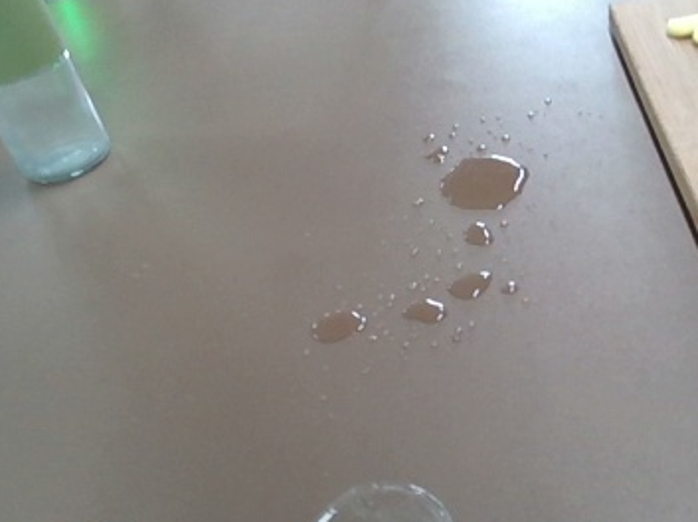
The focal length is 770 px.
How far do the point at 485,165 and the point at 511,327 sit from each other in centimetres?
15.4

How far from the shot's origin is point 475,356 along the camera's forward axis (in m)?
0.367

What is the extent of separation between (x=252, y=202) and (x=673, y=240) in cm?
27.1

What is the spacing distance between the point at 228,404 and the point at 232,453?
3.2cm

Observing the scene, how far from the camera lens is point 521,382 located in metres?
0.347

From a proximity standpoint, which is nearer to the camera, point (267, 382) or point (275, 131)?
point (267, 382)

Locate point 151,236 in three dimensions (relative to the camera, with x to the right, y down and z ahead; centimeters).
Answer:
(-12.9, -1.6, 51.6)

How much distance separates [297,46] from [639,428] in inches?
20.55

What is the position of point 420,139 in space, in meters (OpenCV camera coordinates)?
(0.051, -0.086, 0.541)

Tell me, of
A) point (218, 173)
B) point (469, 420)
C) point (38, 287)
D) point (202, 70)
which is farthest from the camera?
point (202, 70)

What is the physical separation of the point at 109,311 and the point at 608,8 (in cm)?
48.0

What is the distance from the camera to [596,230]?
0.421m

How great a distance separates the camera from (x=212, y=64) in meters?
0.731

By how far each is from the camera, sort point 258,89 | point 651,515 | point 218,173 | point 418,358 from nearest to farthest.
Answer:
point 651,515 < point 418,358 < point 218,173 < point 258,89

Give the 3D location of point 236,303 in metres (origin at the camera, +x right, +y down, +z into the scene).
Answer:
(-0.063, 0.024, 0.441)

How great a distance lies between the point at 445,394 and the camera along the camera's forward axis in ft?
1.155

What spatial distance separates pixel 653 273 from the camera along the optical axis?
38.3cm

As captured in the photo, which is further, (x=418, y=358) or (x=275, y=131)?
(x=275, y=131)

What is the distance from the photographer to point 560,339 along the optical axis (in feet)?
1.188

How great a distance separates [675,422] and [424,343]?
126 millimetres

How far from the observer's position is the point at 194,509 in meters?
0.335

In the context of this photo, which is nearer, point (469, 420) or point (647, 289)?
point (469, 420)

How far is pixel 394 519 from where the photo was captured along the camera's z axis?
288 millimetres
